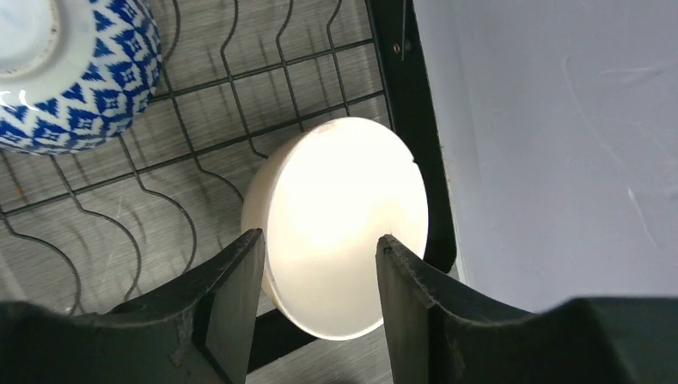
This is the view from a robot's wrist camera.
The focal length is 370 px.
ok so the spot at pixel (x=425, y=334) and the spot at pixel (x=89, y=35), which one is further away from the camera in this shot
The spot at pixel (x=89, y=35).
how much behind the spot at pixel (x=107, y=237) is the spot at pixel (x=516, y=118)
1.7 in.
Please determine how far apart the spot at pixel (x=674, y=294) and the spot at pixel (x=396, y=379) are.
8.3 in.
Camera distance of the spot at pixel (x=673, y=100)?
7.5 in.
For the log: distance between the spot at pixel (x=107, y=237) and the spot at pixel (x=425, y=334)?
9.1 in.
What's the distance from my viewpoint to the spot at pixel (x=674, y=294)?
8.7 in.
